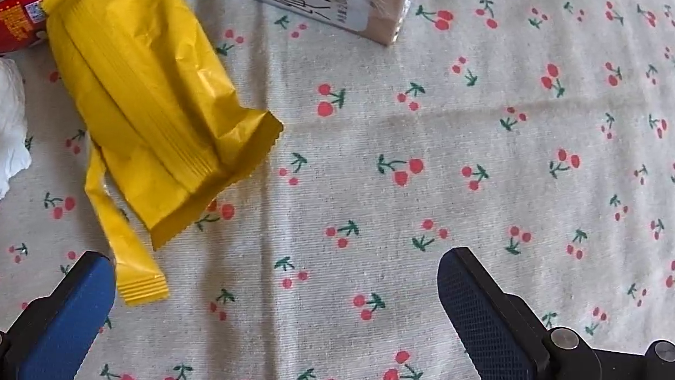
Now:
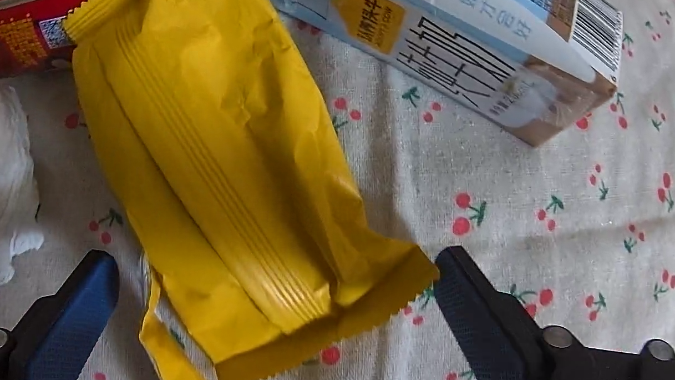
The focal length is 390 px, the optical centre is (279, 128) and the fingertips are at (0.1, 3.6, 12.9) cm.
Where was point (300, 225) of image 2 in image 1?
[187, 106]
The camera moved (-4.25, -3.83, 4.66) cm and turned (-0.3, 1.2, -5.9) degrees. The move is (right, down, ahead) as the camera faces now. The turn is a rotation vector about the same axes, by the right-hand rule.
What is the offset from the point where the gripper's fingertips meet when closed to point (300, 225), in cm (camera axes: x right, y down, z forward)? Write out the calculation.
Match in image 1: (187, 106)
Lens distortion: small
Corrected for the turn = (187, 106) rotated by (0.3, -1.2, 5.9) degrees = (181, 94)
Disparity in y = 94 - 225 = -131 px
Pixels from centre = 94 - 128 = -34 px
Depth = (focal length * move down - pixels from centre * move ahead) / disparity = (390 * (-3.83) - (-34) * 4.66) / (-131) = (-1493.7 - (-158.44)) / (-131) = -1335.26 / (-131) = 10.2 cm
Right of the camera = (x - centre x) * depth / focal length = (300 - 279) * 10.2 / 390 = 0.5 cm
Down from the camera = (y - centre y) * depth / focal length = (225 - 128) * 10.2 / 390 = 2.5 cm
Offset = (right, down, depth) - fingertips = (0.5, 2.5, 10.2) - (0.1, 3.6, 12.9) = (0.4, -1.1, -2.7) cm
Is that point where the fingertips would close? maybe
